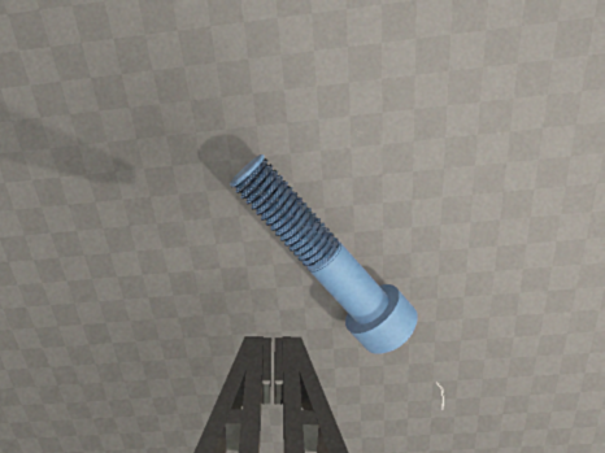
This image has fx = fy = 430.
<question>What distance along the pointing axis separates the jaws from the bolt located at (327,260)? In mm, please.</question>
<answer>Approx. 52 mm</answer>
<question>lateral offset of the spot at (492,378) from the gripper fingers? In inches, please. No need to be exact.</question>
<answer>Right: 4 in</answer>
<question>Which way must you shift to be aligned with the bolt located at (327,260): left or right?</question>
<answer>Right</answer>
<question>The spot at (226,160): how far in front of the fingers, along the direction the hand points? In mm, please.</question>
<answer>Approx. 74 mm</answer>
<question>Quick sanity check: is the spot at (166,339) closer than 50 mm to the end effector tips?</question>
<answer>No</answer>
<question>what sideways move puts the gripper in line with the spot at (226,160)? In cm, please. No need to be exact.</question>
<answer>Left: 2 cm</answer>
